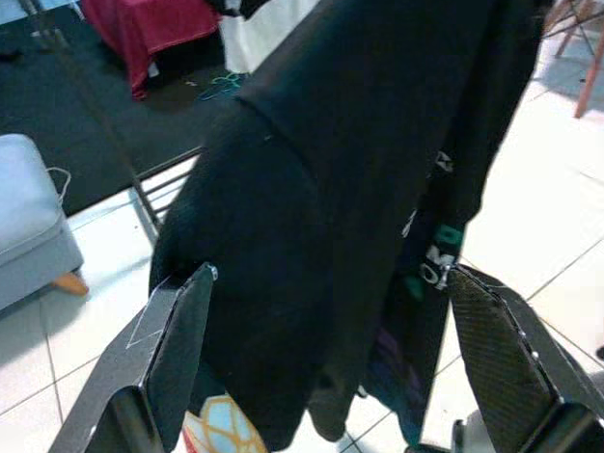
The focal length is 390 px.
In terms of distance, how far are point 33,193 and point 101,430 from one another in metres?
1.115

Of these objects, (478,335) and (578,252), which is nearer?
(478,335)

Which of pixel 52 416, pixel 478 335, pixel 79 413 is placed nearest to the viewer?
pixel 79 413

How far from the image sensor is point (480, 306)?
91 millimetres

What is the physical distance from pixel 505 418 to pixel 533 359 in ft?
0.046

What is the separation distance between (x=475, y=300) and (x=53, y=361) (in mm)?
1204

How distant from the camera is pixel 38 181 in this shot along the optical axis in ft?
3.352

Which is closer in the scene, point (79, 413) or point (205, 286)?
point (79, 413)

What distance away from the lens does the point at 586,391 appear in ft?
0.212

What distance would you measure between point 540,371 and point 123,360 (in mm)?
76

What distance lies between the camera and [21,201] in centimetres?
94.3

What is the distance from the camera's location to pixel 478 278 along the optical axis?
9.6cm

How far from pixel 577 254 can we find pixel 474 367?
1189 mm

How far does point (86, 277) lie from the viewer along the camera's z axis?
1192 millimetres

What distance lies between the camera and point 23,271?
3.148 feet

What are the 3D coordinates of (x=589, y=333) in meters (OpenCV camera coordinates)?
(0.682, 0.256, 0.917)

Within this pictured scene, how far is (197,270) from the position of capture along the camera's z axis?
0.103m

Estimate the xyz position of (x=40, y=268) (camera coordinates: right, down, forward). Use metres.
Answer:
(-0.661, 0.106, 0.982)

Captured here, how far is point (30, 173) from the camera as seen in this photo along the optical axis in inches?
40.80

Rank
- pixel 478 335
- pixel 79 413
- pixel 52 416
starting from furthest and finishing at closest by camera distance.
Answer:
pixel 52 416
pixel 478 335
pixel 79 413

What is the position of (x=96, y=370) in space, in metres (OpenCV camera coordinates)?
(-0.037, 0.026, 0.071)

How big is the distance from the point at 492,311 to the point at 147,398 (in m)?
0.073

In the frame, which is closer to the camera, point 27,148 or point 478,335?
point 478,335
